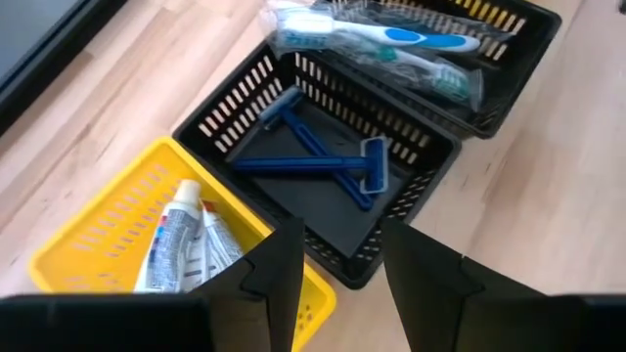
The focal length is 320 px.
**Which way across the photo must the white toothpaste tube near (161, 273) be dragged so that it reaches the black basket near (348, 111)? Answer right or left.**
right

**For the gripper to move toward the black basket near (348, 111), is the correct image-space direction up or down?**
up

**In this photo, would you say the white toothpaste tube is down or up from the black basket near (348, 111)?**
down

